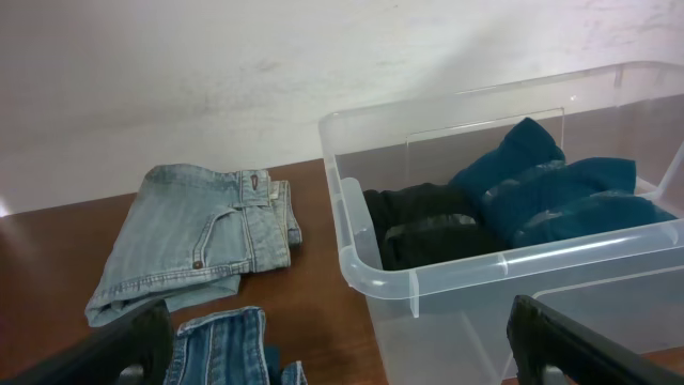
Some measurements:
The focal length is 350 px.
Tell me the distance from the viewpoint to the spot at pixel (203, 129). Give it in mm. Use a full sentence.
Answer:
The spot at pixel (203, 129) is at a depth of 591 mm.
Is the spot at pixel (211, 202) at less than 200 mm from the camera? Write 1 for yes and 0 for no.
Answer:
0
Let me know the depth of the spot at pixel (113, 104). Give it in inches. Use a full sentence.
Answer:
Along the camera's viewing axis, the spot at pixel (113, 104) is 21.8 in out.
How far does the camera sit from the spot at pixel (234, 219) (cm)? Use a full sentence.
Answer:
In camera coordinates, the spot at pixel (234, 219) has a depth of 41.7 cm.
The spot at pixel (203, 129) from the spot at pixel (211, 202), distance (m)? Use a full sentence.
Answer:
The spot at pixel (203, 129) and the spot at pixel (211, 202) sit about 0.195 m from each other.
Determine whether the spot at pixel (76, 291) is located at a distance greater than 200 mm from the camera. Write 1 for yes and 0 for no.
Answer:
1
